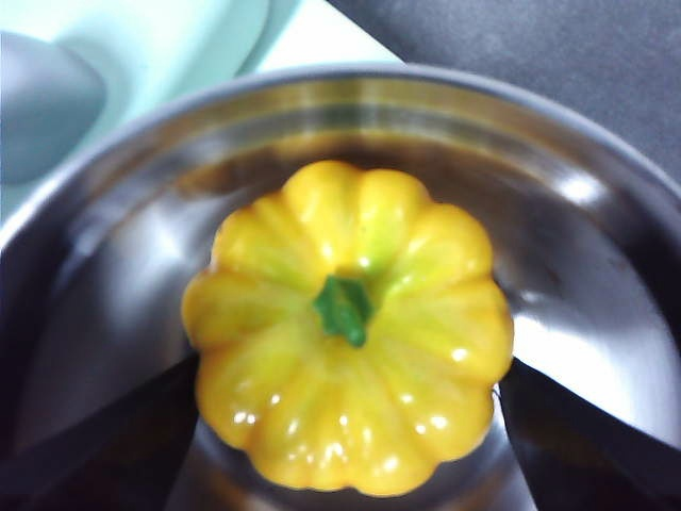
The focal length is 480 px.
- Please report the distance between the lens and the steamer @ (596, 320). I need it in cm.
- Depth: 14.8 cm.
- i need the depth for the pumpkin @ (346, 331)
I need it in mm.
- Its depth is about 91 mm.
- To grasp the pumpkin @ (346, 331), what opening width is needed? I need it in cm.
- Probably around 6.7 cm.
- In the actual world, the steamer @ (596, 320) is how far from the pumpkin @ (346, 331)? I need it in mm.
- 95 mm or so.
